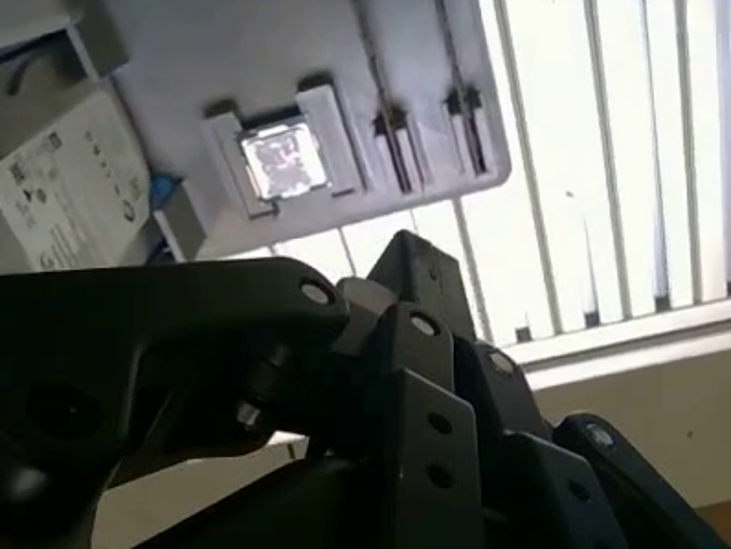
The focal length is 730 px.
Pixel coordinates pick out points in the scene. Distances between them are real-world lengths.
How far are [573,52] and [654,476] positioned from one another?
27.4 centimetres

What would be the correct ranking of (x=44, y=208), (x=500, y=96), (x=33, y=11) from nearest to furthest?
(x=33, y=11)
(x=44, y=208)
(x=500, y=96)

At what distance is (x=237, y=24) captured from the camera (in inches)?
12.97

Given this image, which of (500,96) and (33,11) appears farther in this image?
(500,96)

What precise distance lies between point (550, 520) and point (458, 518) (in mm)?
14

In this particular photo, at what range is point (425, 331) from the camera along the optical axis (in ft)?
0.388

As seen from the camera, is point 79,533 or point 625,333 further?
point 625,333

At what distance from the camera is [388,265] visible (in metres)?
0.155

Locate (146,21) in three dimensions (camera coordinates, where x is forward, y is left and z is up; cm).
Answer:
(33.0, 9.8, 11.3)

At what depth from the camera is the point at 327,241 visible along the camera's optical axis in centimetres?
39.1

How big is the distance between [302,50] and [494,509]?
10.93 inches

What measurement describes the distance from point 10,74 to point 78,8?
0.079m

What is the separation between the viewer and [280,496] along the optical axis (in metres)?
0.079

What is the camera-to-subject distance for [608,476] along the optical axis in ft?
0.340

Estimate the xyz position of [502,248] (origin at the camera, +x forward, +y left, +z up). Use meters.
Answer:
(0.390, -0.074, 0.014)

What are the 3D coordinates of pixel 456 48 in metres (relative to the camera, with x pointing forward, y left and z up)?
(0.330, -0.041, 0.102)

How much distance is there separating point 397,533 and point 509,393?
5.1cm

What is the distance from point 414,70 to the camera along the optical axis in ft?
1.099

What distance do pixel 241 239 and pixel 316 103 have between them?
3.37 inches

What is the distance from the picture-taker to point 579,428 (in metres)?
0.111

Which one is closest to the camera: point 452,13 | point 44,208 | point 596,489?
point 596,489

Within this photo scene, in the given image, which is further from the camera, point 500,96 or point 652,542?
point 500,96

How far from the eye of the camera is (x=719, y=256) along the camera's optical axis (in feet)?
1.267
